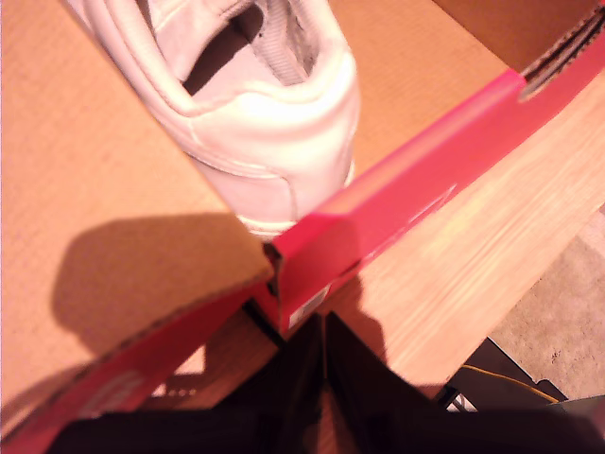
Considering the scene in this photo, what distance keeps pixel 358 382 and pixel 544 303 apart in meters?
1.20

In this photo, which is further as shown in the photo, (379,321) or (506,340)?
(506,340)

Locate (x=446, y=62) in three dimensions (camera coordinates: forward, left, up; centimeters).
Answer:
(24.3, -7.5, 9.8)

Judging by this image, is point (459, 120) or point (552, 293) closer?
point (459, 120)

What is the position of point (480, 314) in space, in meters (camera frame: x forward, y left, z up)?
(0.201, -0.078, -0.037)

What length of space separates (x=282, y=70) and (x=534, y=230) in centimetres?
14.9

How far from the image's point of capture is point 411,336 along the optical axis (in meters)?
0.20

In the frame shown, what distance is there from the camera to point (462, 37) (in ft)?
0.82

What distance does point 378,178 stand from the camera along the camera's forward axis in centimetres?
9.6

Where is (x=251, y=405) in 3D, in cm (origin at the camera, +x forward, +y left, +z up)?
(8.0, 1.2, -3.2)

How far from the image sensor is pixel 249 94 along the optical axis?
4.77 inches

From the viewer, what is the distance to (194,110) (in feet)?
0.43

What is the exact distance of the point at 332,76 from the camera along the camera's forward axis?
0.13 m

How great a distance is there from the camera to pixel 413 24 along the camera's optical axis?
25.1 cm

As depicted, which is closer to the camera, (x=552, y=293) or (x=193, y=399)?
(x=193, y=399)

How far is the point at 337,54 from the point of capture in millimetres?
135

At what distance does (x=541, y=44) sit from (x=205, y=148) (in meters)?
0.19

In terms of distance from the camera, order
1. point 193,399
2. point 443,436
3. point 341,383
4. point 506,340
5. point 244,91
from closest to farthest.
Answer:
point 443,436
point 341,383
point 244,91
point 193,399
point 506,340

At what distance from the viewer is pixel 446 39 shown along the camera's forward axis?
9.79 inches

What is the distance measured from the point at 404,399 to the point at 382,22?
9.08 inches

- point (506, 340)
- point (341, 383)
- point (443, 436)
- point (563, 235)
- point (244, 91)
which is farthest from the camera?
point (506, 340)

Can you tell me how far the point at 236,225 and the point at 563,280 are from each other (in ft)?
4.15
